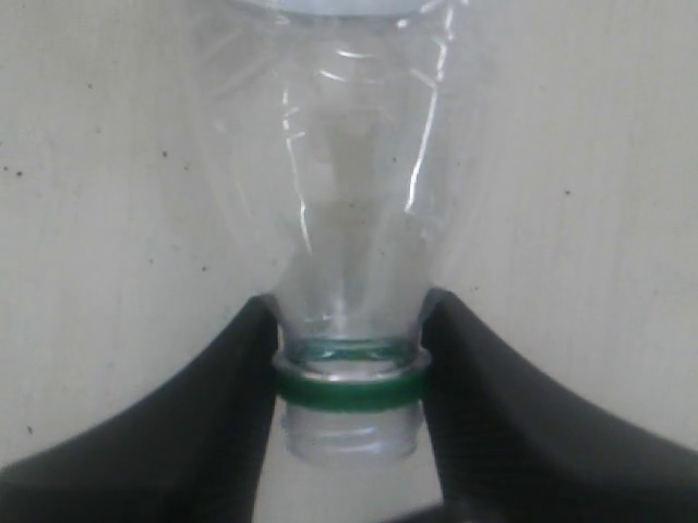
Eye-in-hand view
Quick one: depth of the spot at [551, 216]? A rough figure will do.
14 centimetres.
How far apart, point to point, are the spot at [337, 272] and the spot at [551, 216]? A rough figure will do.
6 centimetres.
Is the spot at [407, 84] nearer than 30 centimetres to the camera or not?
Yes.
